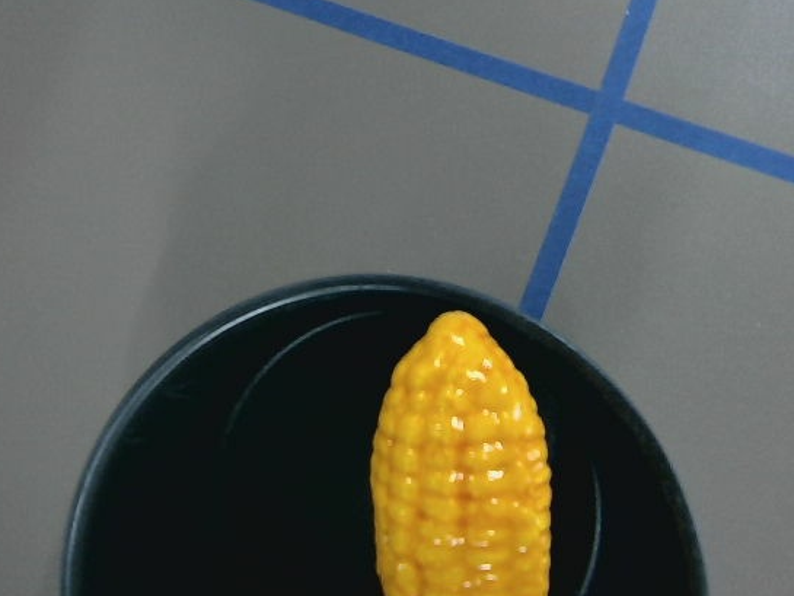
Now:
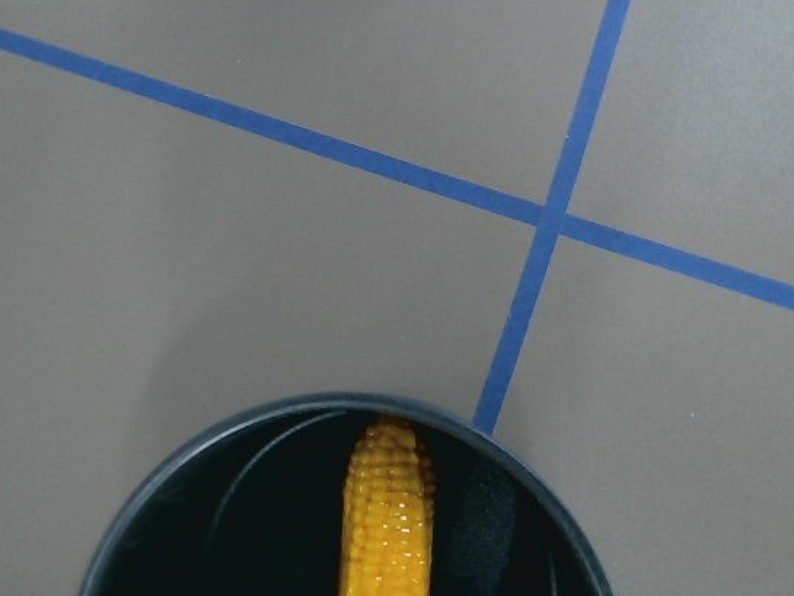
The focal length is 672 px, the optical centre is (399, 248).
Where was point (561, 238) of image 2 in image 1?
[617, 127]
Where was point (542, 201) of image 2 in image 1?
[596, 86]
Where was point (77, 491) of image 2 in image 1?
[76, 397]
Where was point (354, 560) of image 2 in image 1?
[383, 468]
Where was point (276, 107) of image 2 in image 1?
out of view
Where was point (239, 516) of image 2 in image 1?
[253, 425]
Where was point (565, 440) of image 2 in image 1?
[615, 351]
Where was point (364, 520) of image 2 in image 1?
[395, 426]
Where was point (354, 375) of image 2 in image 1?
[381, 276]
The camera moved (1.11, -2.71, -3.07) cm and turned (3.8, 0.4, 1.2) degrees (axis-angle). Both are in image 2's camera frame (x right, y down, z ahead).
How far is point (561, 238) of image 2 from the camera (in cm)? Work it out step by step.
Same point in image 1: (617, 127)
Lens distortion: small
Corrected for the turn = (617, 127) rotated by (-3.8, -0.4, -1.2) degrees = (608, 168)
Disparity in y = 168 - 238 = -70 px
Pixels from centre = 168 - 248 = -80 px
Depth = (focal length × move down - pixels from centre × move ahead) / disparity = (672 × (-2.71) - (-80) × (-3.07)) / (-70) = (-1821.12 - 245.6) / (-70) = -2066.72 / (-70) = 29.5 cm
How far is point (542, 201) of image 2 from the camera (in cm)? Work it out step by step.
Same point in image 1: (596, 86)
Lens distortion: small
Corrected for the turn = (596, 86) rotated by (-3.8, -0.4, -1.2) degrees = (585, 129)
Disparity in y = 129 - 201 = -72 px
Pixels from centre = 129 - 248 = -119 px
Depth = (focal length × move down - pixels from centre × move ahead) / disparity = (672 × (-2.71) - (-119) × (-3.07)) / (-72) = (-1821.12 - 365.33) / (-72) = -2186.45 / (-72) = 30.4 cm
